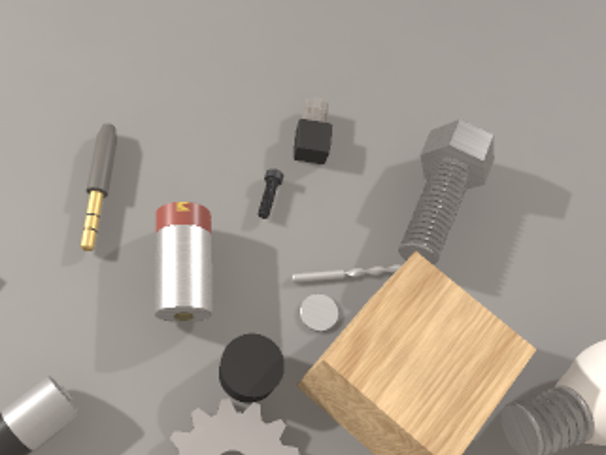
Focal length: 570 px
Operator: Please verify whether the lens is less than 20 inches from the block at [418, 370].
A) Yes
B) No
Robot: A
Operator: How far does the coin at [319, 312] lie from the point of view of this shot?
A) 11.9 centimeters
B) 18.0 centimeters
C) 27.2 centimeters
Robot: C
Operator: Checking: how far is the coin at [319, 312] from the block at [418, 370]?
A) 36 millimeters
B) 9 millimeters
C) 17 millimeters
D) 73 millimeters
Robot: D
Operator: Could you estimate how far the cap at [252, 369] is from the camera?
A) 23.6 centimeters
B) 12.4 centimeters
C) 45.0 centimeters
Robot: A
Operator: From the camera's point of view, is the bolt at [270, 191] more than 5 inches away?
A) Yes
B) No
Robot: A
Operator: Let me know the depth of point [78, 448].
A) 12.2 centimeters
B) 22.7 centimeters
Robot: B
